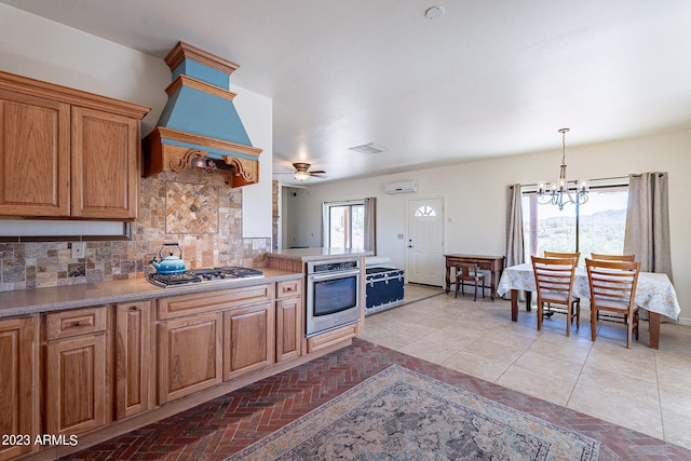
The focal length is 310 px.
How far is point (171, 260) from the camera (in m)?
2.455
